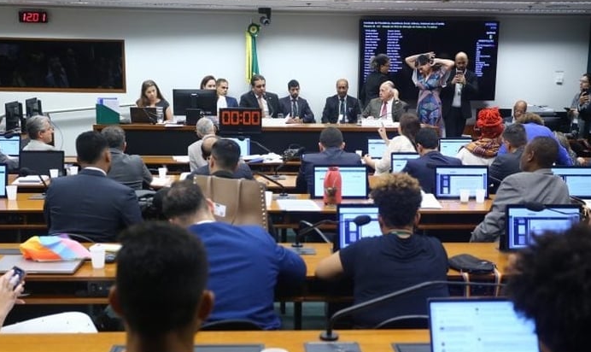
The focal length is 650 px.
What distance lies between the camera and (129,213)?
3.97m

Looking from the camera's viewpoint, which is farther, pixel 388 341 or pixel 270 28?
pixel 270 28

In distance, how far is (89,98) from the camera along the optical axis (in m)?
11.6

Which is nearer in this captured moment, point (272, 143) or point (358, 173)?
point (358, 173)

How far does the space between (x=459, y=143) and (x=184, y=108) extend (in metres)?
3.89

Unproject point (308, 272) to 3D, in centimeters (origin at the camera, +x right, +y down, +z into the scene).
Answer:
(7, 49, 328)

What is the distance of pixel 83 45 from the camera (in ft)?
37.4

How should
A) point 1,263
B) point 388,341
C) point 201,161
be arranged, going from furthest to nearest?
1. point 201,161
2. point 1,263
3. point 388,341

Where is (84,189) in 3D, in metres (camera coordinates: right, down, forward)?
(-1.27, 0.08, 3.90)

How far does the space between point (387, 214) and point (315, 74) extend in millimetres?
9155

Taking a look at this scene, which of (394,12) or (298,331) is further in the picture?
(394,12)

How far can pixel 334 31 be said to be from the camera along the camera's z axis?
38.0 feet

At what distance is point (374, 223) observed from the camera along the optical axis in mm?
3727

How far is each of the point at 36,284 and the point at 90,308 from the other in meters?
0.40

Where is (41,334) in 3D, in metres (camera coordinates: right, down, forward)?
(-0.93, 0.58, 2.37)

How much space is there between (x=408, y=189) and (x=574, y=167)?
116 inches

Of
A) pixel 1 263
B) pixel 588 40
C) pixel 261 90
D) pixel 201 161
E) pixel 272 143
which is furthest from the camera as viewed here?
pixel 588 40

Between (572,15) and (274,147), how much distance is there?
6899 mm

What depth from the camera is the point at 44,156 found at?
581cm

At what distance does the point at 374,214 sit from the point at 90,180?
172 cm

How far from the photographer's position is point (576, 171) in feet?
16.9

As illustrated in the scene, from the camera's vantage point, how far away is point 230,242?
8.71 feet

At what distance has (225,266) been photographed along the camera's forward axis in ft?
8.58
